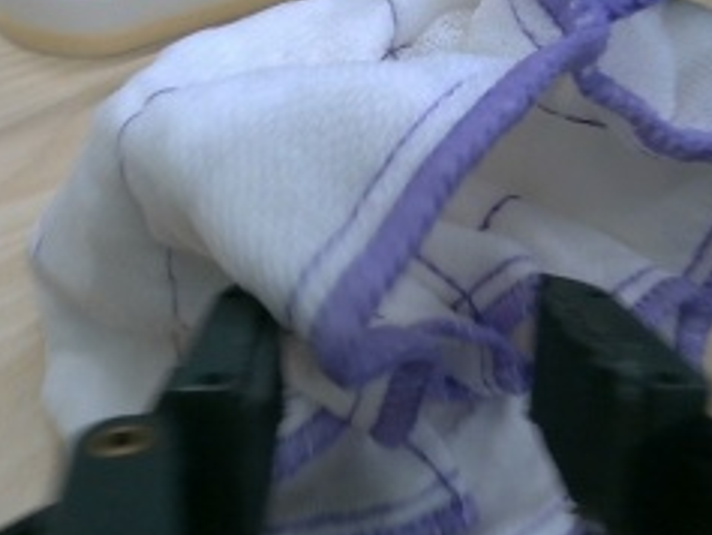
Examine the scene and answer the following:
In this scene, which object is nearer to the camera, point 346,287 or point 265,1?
point 346,287

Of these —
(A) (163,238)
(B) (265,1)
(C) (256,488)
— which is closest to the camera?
(C) (256,488)

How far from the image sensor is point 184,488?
70 mm

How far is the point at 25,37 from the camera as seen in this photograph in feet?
0.787

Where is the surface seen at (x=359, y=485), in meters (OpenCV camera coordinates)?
(0.001, 0.038, 0.112)

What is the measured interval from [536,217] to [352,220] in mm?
43

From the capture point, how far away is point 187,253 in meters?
0.105

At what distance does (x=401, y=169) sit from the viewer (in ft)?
0.269

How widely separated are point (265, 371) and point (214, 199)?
24 mm

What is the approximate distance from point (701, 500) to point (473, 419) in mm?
52

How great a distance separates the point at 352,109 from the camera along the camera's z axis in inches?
3.36

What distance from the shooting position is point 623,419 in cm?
7.0

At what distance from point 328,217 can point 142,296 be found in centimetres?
5.2

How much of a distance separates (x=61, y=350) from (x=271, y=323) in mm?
72

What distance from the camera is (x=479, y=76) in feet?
0.287

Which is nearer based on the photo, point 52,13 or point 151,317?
point 151,317

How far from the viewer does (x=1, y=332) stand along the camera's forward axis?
163mm

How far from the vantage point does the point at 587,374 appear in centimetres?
7.7

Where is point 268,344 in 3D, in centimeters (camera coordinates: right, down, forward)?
(-1.1, 1.0, 8.4)

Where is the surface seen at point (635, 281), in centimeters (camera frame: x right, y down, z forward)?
(5.0, 0.2, 11.6)

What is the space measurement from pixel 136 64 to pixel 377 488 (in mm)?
199

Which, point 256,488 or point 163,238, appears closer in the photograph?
point 256,488

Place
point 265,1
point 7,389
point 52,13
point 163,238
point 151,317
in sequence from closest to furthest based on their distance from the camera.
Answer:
point 163,238 < point 151,317 < point 7,389 < point 52,13 < point 265,1
